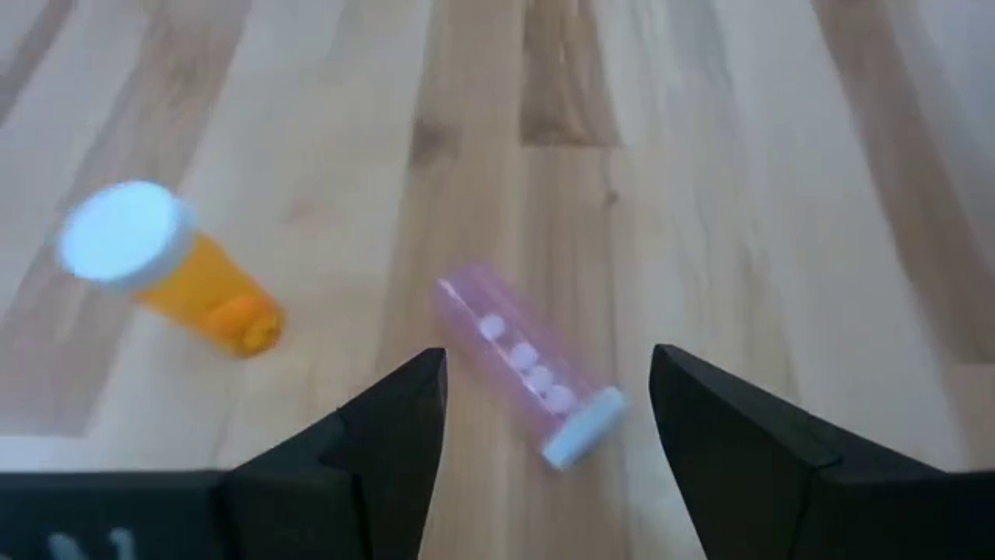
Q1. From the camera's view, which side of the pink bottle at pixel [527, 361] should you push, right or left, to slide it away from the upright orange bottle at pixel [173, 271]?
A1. left

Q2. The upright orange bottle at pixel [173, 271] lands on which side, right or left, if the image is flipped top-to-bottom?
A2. left

